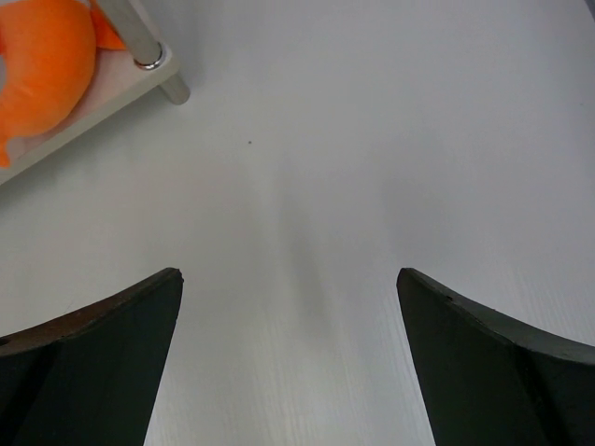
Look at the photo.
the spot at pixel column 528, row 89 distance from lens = 35.4 centimeters
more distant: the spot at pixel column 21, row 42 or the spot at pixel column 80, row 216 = the spot at pixel column 80, row 216
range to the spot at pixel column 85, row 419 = 8.0 centimeters
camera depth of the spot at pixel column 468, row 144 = 34.7 centimeters
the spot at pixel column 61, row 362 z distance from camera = 7.2 centimeters
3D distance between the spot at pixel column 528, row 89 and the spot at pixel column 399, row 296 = 31.9 centimeters
